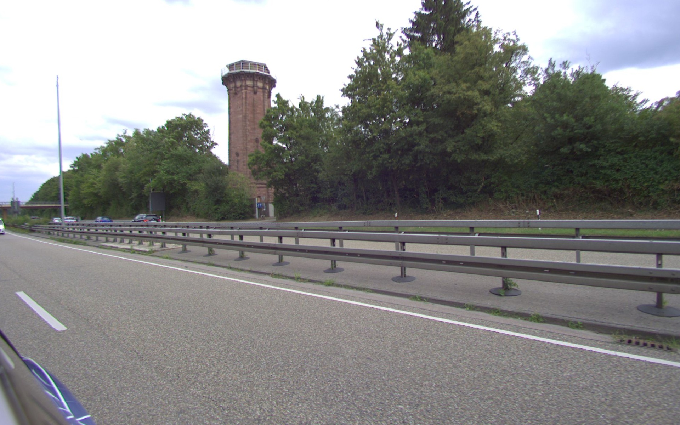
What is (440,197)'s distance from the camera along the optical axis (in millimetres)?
24932

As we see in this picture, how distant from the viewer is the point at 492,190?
23.9 meters

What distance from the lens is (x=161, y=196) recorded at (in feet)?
184

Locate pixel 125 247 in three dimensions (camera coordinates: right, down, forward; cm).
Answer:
(-1021, 173, 1727)

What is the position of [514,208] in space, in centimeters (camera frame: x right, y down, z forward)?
(1121, -16, 2207)

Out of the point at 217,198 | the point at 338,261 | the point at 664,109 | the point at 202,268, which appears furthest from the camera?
the point at 217,198

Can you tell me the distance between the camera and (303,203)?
34240 millimetres

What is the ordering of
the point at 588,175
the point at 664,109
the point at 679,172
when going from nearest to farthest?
the point at 679,172
the point at 664,109
the point at 588,175

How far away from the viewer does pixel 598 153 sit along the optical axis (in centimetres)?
1924

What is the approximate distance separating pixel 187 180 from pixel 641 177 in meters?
49.8

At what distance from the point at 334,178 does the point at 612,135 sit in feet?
69.2

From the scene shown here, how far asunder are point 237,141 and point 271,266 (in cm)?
4844

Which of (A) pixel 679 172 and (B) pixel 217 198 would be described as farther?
(B) pixel 217 198

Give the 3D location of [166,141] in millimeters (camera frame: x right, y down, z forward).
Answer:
(-28542, -11490, 59933)

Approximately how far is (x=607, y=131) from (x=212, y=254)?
67.0 ft

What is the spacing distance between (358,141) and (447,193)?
745cm

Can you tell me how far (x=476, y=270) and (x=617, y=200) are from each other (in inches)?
726

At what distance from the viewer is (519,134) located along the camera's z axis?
2209cm

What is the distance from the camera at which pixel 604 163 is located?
18748 millimetres

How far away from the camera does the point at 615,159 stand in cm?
1842

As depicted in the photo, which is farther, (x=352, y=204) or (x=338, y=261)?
(x=352, y=204)

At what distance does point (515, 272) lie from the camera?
222 inches
